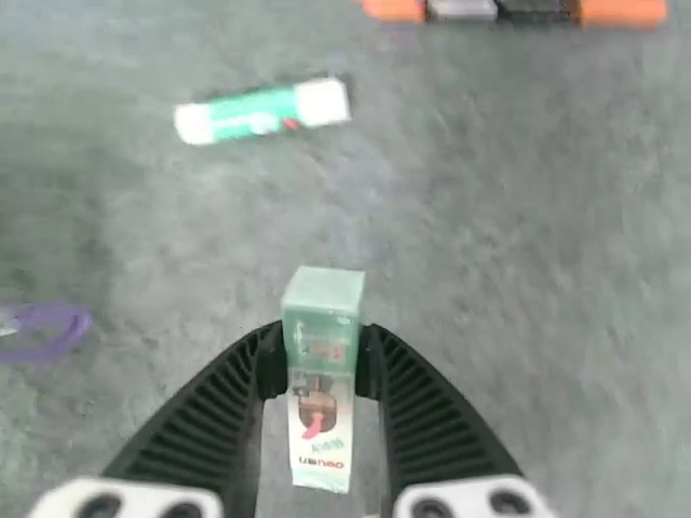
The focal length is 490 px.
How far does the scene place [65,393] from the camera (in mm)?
276

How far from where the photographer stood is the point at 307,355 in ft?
0.401

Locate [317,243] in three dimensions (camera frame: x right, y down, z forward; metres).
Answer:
(-0.020, -0.009, 0.262)

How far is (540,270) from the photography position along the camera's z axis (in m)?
0.256

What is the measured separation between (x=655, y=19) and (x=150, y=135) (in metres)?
0.265

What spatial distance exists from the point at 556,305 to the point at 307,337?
0.180 m

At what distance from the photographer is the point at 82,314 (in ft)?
0.895

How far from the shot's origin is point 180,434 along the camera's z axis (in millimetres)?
89

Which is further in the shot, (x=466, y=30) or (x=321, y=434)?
(x=466, y=30)

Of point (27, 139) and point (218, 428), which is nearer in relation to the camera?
point (218, 428)

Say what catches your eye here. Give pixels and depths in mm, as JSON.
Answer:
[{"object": "small translucent green case", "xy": [321, 312], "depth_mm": 117}]

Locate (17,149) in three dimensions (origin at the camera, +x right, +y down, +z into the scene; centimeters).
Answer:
(-18.6, -6.1, 26.8)

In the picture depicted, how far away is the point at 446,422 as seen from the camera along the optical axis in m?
0.094

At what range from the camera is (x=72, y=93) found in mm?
263

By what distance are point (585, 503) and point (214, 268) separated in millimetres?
236

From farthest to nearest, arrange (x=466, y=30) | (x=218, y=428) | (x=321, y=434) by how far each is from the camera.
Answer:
(x=466, y=30), (x=321, y=434), (x=218, y=428)

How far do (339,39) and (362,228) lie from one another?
0.098 metres

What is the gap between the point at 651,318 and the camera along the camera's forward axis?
0.832 ft
